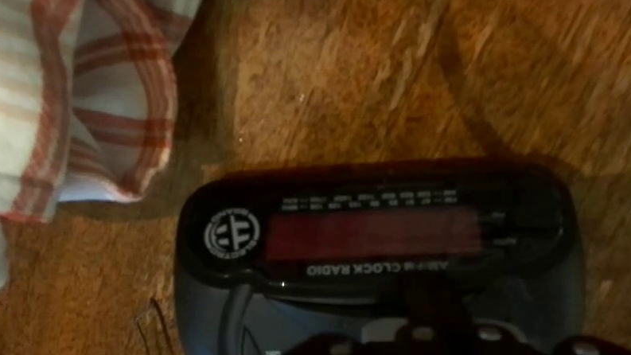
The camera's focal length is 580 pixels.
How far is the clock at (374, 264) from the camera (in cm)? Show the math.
Physical span: about 12.9 cm
Edges: (175, 291), (579, 237)
Span in pixels = sqrt((579 - 175)^2 + (291 - 237)^2) = 408 px
Distance = focal length * physical span / span in pixels = 580 * 12.9 / 408 = 18.3 cm
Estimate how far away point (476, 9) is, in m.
0.19
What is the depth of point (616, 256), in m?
0.22
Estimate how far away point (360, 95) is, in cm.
20.1
